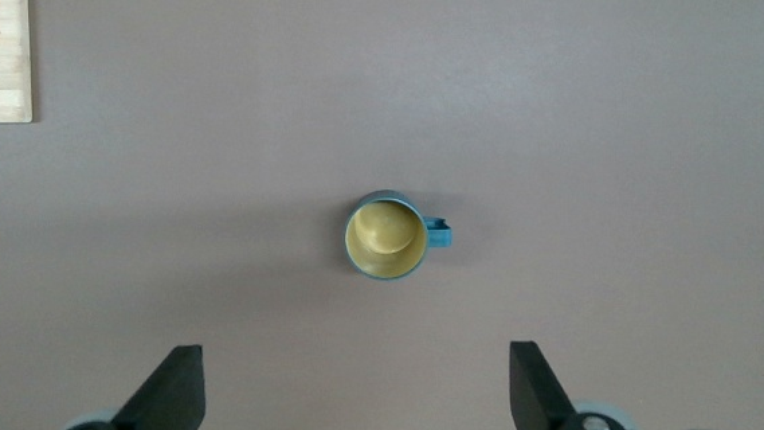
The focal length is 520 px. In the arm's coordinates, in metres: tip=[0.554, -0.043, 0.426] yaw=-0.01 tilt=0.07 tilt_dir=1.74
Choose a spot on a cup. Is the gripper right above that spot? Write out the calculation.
Cup: at (390, 238)
Spot straight below the gripper: (383, 201)
Error right in the image ~ 0.006 m
Error up in the image ~ -0.046 m
Image right, in the arm's axes = (cos(yaw), sin(yaw)) = (cos(-0.01), sin(-0.01)) = (1.000, -0.010)
Image up, in the arm's axes = (-sin(yaw), cos(yaw)) = (0.010, 1.000)
Move = error right * image right + error up * image up = 0.006 * (1.000, -0.010) + (-0.046) * (0.010, 1.000) = (0.006, -0.046) m
Target = tip + move = (0.554, -0.043) + (0.006, -0.046) = (0.560, -0.089) m
Distance to move = sqrt(0.006**2 + (-0.046)**2) = 0.046 m
Lined up (within 0.02 m)? 0.046 >= 0.02, so no
